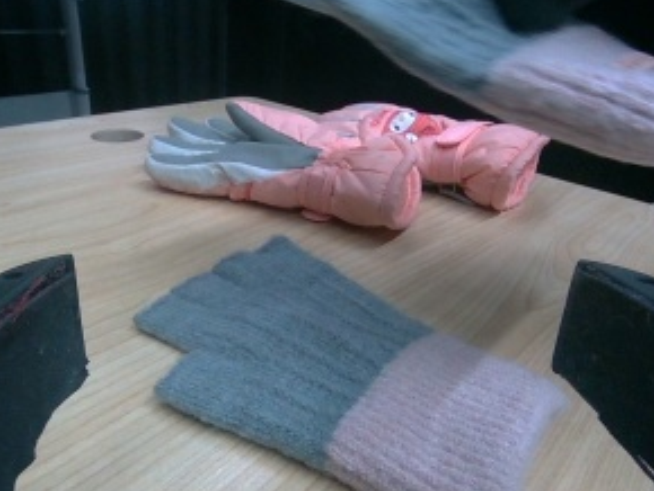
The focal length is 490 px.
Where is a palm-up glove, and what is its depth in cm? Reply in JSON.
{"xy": [357, 183], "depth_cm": 29.2}
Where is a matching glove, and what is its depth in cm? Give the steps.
Pixel: (310, 370)
Edges: (169, 294), (526, 467)
Size in the image = sqrt((526 - 169)^2 + (467 - 294)^2) = 397 px
Physical size: about 15.5 cm
Distance = focal length * physical size / size in the image = 490 * 15.5 / 397 = 19.1 cm
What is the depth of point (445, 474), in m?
0.138
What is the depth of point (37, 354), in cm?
7.7
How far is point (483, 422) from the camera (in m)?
0.151
